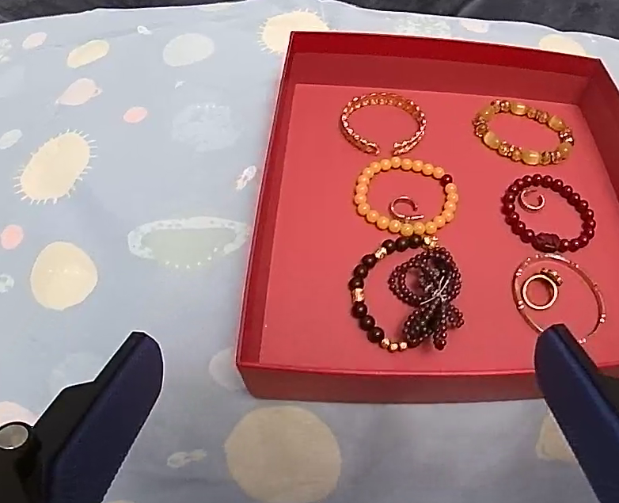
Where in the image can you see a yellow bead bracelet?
(408, 197)

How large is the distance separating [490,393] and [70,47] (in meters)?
0.457

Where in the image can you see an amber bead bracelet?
[524,131]

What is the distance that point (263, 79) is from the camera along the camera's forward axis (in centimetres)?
36.7

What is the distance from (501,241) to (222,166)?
0.612ft

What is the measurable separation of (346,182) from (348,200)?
0.55 inches

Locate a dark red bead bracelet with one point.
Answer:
[550, 213]

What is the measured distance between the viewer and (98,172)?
1.041ft

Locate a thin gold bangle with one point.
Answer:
(560, 300)

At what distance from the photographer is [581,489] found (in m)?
0.201

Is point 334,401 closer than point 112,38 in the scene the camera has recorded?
Yes

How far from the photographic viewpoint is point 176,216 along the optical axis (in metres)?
0.297

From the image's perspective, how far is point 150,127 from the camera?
1.118 feet

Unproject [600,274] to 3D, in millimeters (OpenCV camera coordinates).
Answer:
(181, 19, 266)

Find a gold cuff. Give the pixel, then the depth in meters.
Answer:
[384, 123], 0.338 meters

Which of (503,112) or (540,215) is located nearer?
(540,215)

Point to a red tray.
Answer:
(265,217)

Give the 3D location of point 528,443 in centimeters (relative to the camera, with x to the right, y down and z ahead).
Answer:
(10.9, 10.2, 21.8)

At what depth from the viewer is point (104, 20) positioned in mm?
432

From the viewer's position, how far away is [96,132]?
13.33 inches

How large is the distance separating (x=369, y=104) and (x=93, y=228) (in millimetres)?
215

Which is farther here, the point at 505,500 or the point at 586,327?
the point at 586,327

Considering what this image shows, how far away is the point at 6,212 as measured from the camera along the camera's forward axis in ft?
0.984
